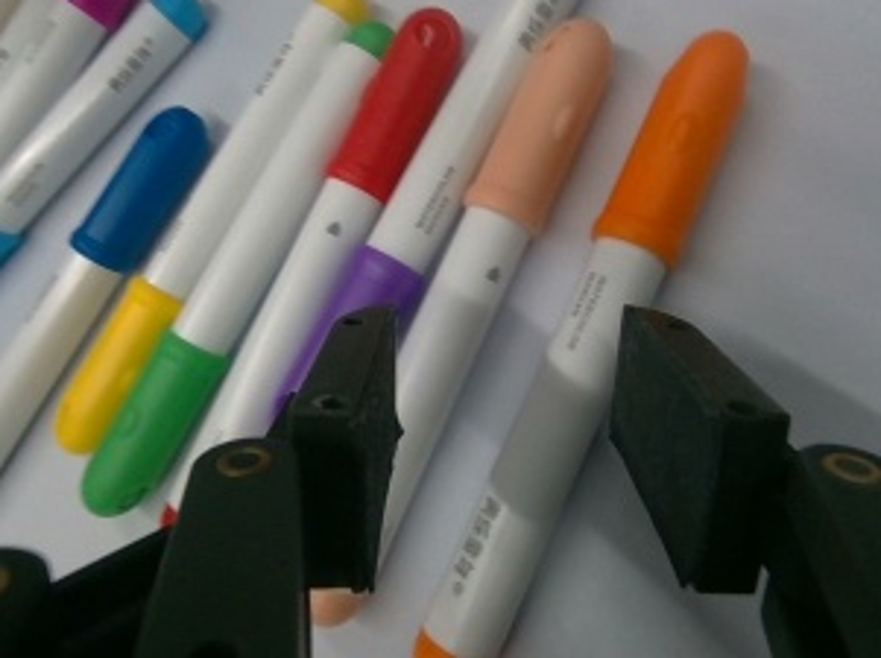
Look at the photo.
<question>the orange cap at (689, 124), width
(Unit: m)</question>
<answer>roughly 0.016 metres</answer>
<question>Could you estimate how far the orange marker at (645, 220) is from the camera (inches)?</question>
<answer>roughly 4.8 inches</answer>
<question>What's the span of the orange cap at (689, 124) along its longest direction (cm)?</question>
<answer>roughly 4.7 centimetres</answer>
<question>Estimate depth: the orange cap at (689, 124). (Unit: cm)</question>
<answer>roughly 12.3 centimetres</answer>
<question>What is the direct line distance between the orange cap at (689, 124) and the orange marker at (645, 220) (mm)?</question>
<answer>roughly 21 millimetres</answer>
